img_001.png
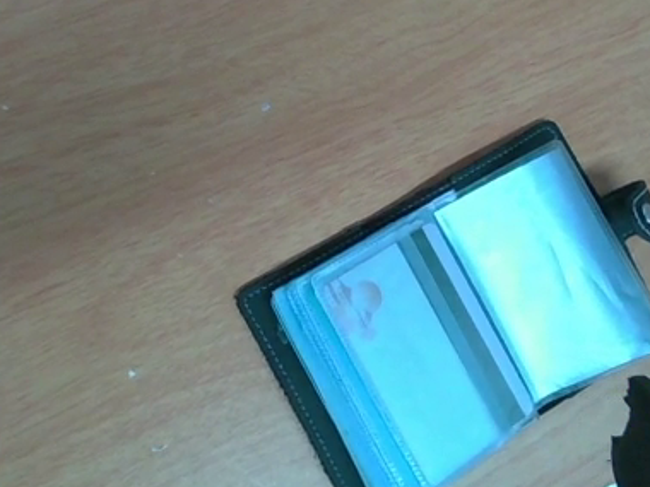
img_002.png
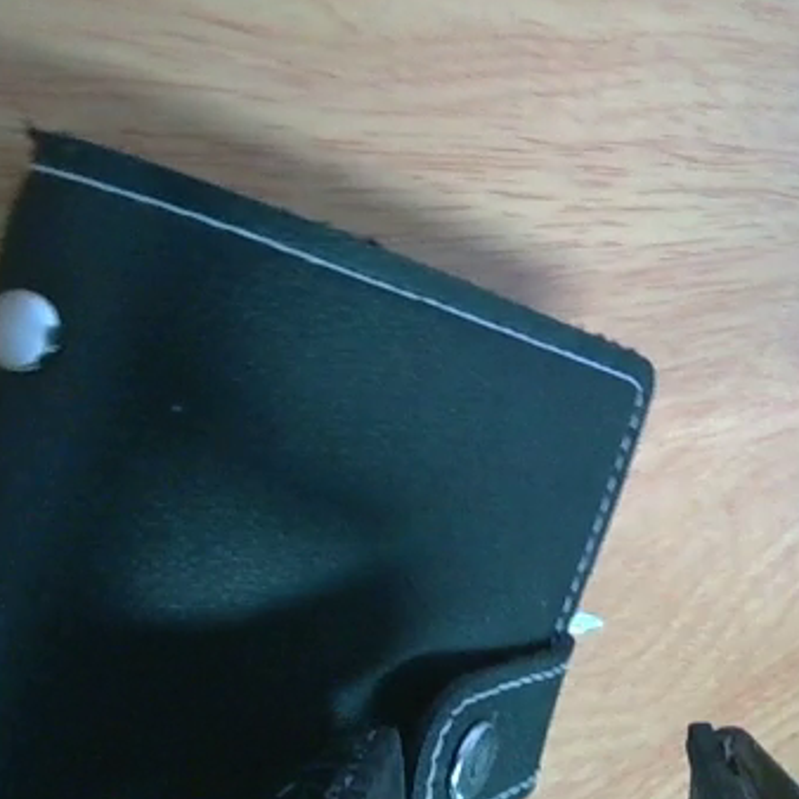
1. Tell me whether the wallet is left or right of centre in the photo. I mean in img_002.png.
left
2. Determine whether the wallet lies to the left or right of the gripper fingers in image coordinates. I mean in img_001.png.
right
